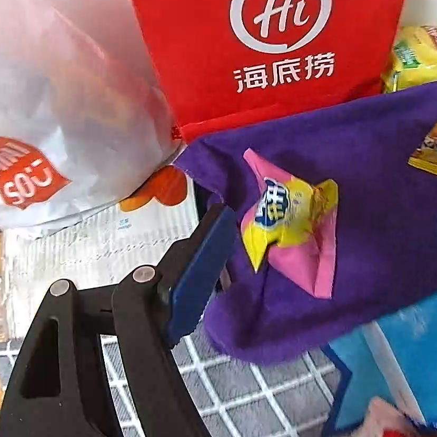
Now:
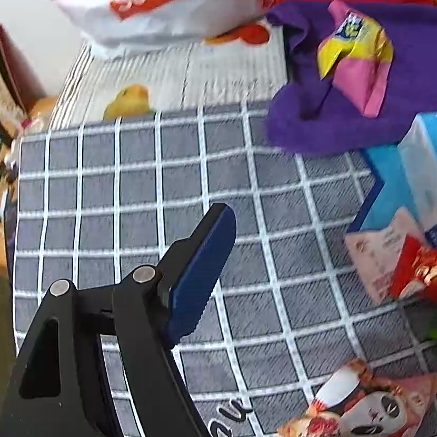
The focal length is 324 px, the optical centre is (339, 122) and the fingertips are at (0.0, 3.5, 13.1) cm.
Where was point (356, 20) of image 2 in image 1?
[279, 194]
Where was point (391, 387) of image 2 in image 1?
out of view
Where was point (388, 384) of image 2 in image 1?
out of view
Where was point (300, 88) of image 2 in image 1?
[234, 285]
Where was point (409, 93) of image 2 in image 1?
[366, 247]
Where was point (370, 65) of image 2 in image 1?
[309, 242]
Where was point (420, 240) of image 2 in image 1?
[401, 431]
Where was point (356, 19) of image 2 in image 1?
[278, 192]
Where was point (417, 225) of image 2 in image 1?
[394, 410]
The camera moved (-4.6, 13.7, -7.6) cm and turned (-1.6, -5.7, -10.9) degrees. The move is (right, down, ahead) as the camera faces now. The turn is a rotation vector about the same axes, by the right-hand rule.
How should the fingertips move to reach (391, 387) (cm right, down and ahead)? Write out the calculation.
Same point in image 1: out of view, so can't triangulate
Depth ≈ 14.0 cm
Right of the camera ≈ 3.0 cm
Down from the camera ≈ 15.5 cm
Offset = (right, down, depth) − fingertips = (3.0, 15.5, 14.0) − (0.0, 3.5, 13.1) = (3.0, 12.0, 0.9) cm
Between the fingers? no
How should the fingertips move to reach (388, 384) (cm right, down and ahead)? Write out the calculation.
Same point in image 1: out of view, so can't triangulate
Depth ≈ 14.4 cm
Right of the camera ≈ 2.9 cm
Down from the camera ≈ 15.6 cm
Offset = (right, down, depth) − fingertips = (2.9, 15.6, 14.4) − (0.0, 3.5, 13.1) = (2.9, 12.1, 1.3) cm
Between the fingers? no
